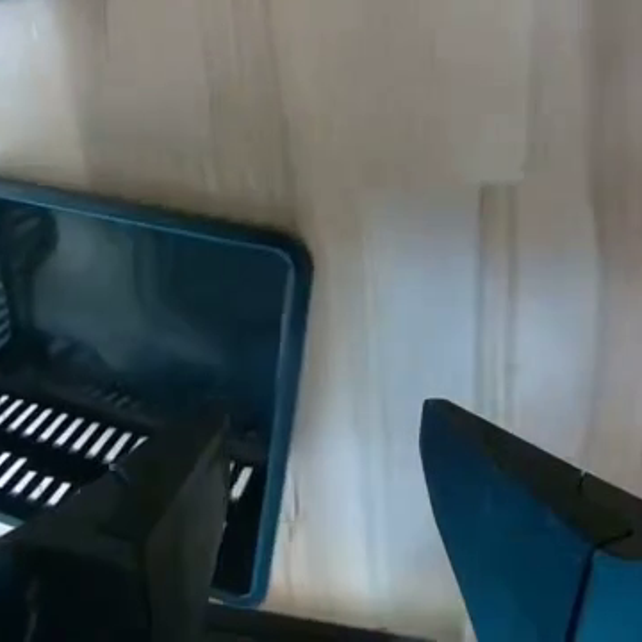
**Ignoring left-right and up-down, how far ahead of the fingers along the approach axis is the black basket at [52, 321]? Give it in centimetres.**
11.0 cm

**The black basket left of the gripper? Answer yes or no.**
yes

